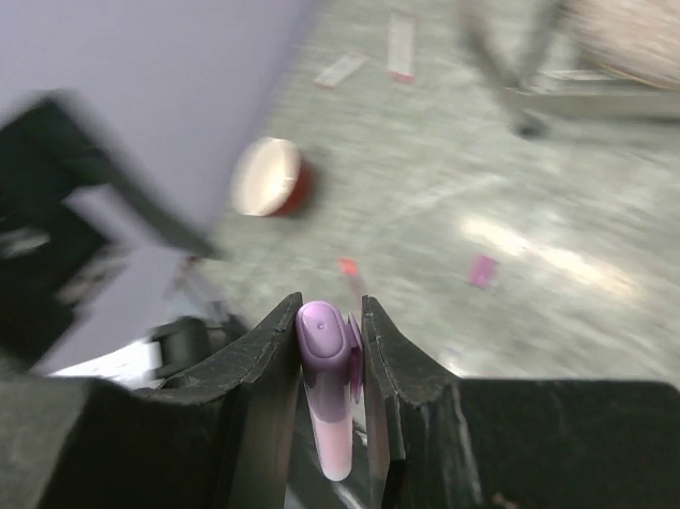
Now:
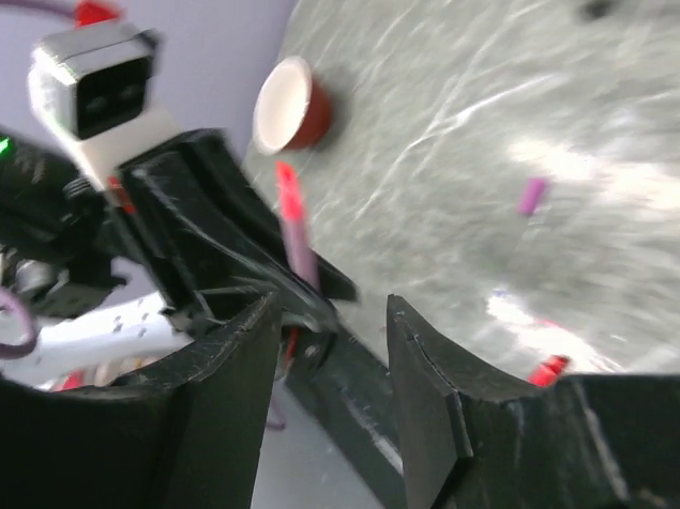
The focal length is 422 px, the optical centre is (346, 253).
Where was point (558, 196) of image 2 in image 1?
[503, 273]
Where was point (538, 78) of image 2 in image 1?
[487, 178]
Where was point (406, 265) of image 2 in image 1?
hidden
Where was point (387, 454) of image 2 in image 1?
[349, 505]
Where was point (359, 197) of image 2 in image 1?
[333, 262]
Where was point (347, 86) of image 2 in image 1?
[326, 165]
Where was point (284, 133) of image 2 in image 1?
[267, 201]
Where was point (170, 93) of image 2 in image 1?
[161, 155]
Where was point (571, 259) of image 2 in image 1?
[513, 325]
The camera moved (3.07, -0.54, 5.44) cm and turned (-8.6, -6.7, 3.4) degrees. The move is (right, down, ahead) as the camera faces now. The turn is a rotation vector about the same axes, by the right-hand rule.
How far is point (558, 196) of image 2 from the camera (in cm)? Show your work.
In image 1: (503, 273)
Lens distortion: small
Corrected for the turn = (503, 273) rotated by (8.6, 6.7, -3.4) degrees = (562, 197)
Disparity in x = 562 - 558 = 4 px, too small to triangulate
Depth: about 33.4 cm
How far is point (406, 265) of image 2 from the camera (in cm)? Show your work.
In image 1: hidden, so can't triangulate
Depth: about 43.9 cm
